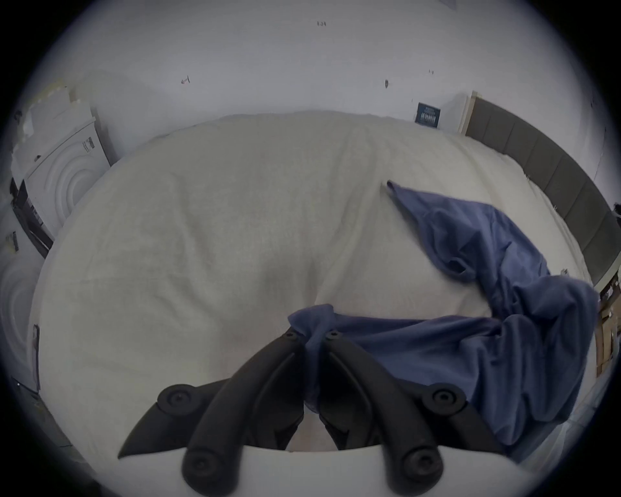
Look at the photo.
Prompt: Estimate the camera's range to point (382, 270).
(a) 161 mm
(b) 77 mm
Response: a

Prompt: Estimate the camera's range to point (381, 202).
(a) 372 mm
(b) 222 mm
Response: b

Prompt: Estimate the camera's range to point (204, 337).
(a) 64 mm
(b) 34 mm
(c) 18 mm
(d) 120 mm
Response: d

